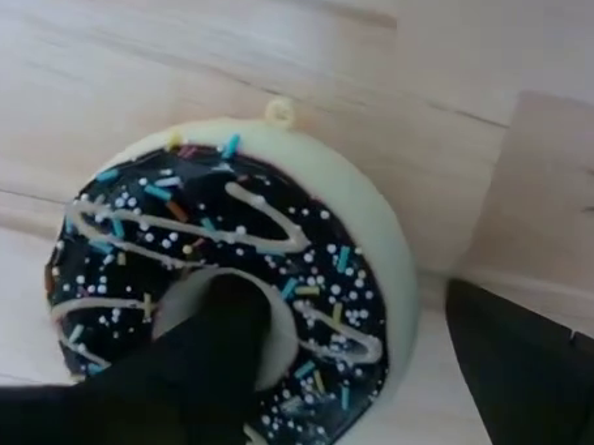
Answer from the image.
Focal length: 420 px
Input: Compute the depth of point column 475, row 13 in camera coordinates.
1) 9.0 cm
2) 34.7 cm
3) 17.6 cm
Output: 1
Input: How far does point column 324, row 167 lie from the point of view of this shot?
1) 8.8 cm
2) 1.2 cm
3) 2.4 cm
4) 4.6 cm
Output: 1
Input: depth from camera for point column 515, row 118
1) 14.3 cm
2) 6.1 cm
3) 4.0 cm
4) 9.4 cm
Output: 4
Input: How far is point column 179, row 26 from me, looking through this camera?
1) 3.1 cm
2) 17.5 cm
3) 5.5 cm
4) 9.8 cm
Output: 4
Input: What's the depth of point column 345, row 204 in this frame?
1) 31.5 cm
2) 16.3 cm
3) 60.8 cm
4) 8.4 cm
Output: 4
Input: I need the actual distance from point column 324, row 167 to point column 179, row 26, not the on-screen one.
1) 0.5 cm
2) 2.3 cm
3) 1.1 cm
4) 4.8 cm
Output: 4
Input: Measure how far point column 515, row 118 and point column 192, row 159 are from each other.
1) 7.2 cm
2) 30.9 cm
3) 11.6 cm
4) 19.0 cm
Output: 1
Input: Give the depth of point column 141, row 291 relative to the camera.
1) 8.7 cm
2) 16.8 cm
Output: 1
